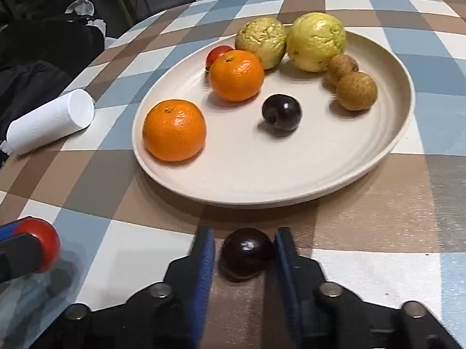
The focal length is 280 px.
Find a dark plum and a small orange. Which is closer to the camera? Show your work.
Dark plum: at (248, 252), depth ≈ 12.1 cm
Small orange: at (174, 127), depth ≈ 16.7 cm
Depths: 12.1 < 16.7
Answer: dark plum
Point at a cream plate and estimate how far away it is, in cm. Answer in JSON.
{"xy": [245, 167], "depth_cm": 17.4}
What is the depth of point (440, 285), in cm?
10.1
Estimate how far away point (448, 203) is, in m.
0.12
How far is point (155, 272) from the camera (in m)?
0.14
